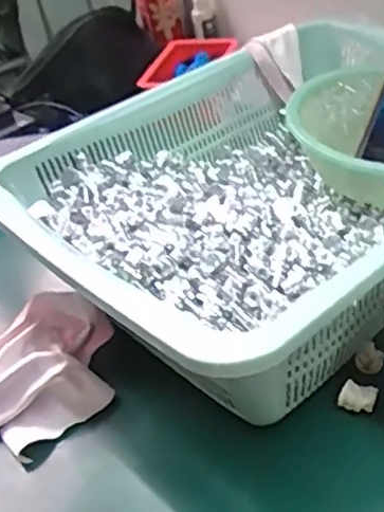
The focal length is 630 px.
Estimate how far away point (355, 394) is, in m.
0.410
